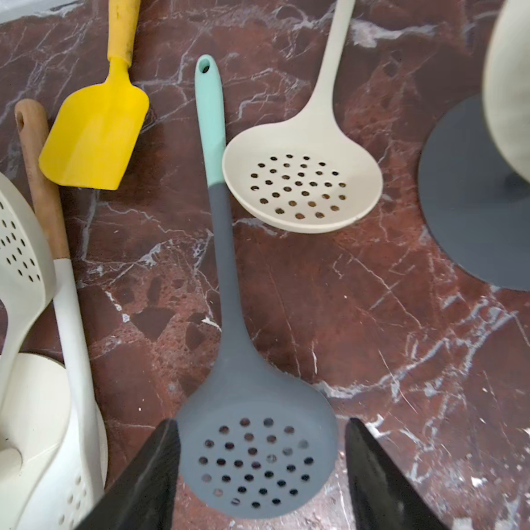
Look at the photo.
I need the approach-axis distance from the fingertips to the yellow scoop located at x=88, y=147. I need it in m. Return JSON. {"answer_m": 0.174}
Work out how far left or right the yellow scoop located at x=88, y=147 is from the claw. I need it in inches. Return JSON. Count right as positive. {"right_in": -5.1}
